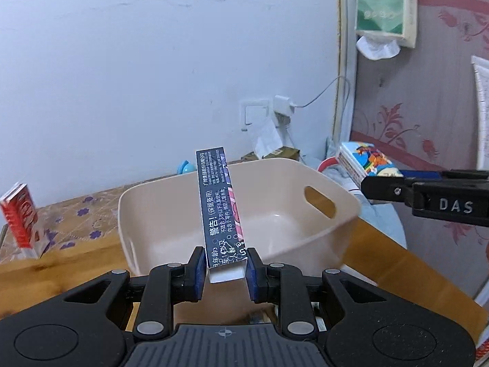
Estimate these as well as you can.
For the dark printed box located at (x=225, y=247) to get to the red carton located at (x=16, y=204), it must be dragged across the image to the left.
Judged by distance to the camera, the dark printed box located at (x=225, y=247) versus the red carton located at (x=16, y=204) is closer.
